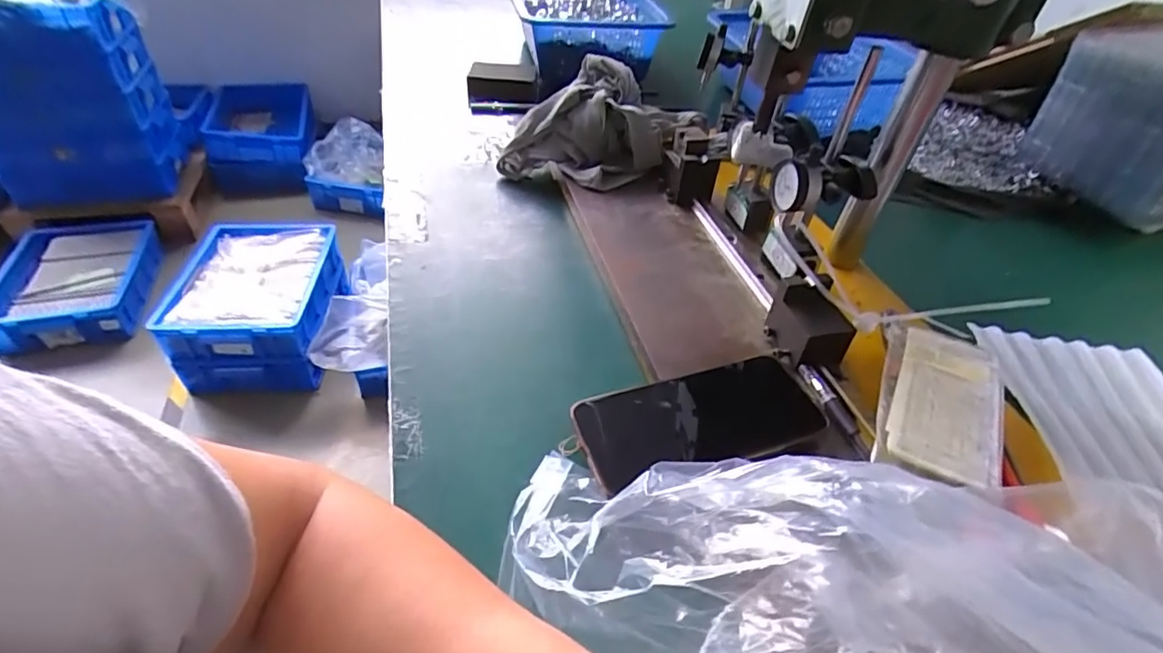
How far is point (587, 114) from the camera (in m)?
0.614
